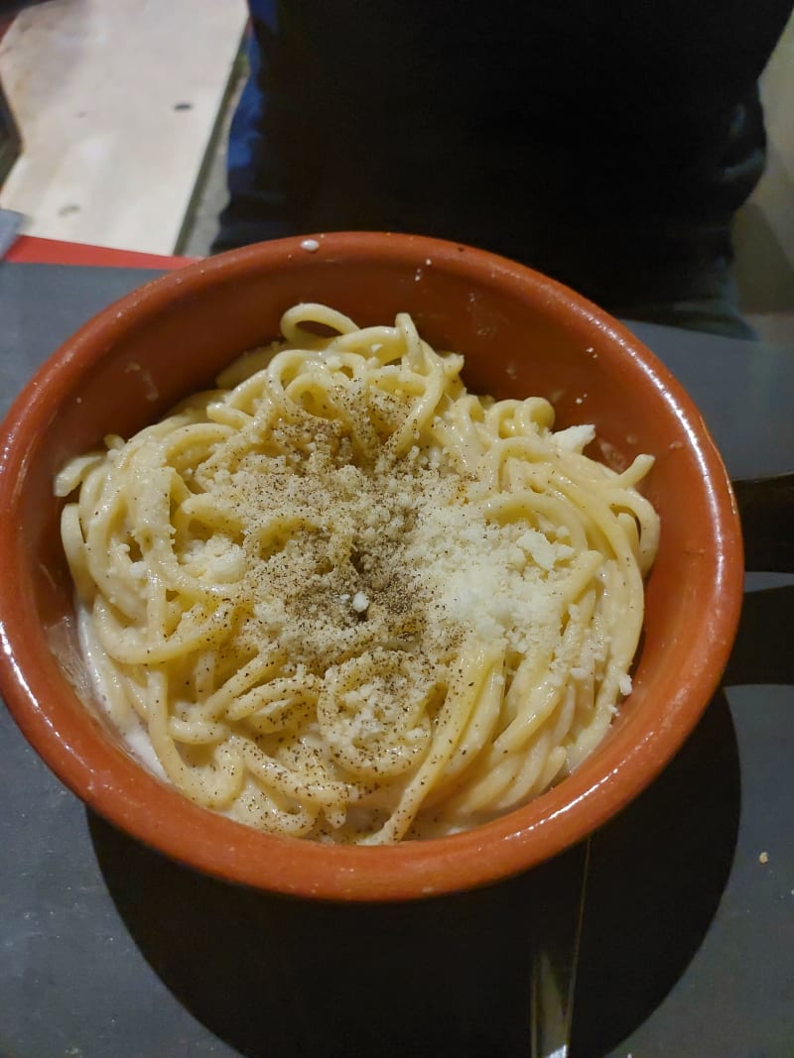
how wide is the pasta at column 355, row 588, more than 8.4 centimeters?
yep
